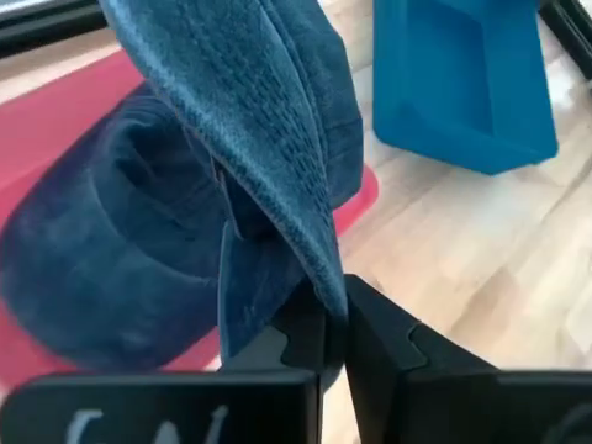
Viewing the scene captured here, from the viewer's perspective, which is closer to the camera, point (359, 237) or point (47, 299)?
point (47, 299)

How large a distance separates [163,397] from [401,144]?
40.0 cm

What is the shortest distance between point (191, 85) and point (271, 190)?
0.03 m

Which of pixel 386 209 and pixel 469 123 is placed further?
pixel 469 123

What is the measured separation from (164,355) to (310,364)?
20.9 centimetres

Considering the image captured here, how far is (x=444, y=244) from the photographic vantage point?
40.0 cm

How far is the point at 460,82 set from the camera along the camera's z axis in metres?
0.48

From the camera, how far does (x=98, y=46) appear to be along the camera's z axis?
0.32 meters

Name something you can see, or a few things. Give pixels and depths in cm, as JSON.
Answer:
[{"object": "blue hat", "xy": [257, 123], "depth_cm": 8.9}]

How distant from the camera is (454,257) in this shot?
0.40m

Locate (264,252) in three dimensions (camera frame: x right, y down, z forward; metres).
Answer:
(-0.009, 0.009, 0.113)

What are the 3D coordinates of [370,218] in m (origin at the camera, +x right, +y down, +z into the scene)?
(0.070, -0.003, 0.375)

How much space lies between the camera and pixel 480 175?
450mm

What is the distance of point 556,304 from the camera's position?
437 millimetres

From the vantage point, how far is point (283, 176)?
0.09 m

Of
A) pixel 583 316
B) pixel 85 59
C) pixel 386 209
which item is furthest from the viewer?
pixel 583 316

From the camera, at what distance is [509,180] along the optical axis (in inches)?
18.37

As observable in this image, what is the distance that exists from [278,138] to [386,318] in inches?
1.86
